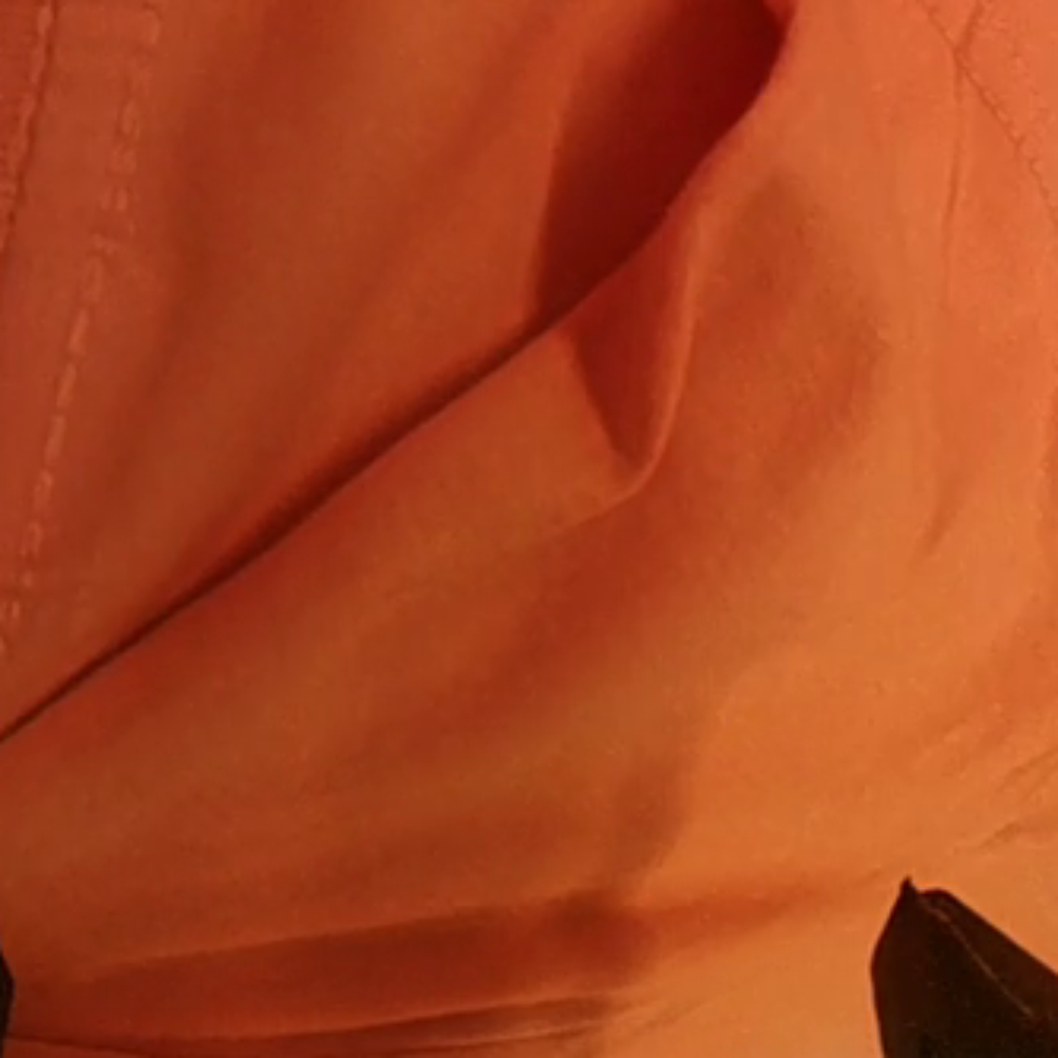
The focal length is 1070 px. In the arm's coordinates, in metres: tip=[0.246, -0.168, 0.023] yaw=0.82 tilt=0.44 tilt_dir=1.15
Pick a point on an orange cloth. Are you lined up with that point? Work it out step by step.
Orange cloth: at (593, 350)
Going straight down, the gripper lands at: (362, 856)
Gap right in the picture ≈ 0.027 m
Gap up in the picture ≈ 0.054 m
Picture right, in the arm's axes = (cos(yaw), sin(yaw)) = (cos(0.82), sin(0.82)) = (0.682, 0.731)
Picture up, in the arm's axes = (-sin(yaw), cos(yaw)) = (-0.731, 0.682)
Move = gap right · picture right + gap up · picture up = 0.027 · (0.682, 0.731) + 0.054 · (-0.731, 0.682) = (-0.021, 0.057) m
New position = tip + move = (0.246, -0.168) + (-0.021, 0.057) = (0.225, -0.111) m
Distance to move = √((-0.021)² + 0.057²) = 0.061 m
Lined up (within 0.02 m)? 0.061 ≥ 0.02, so no
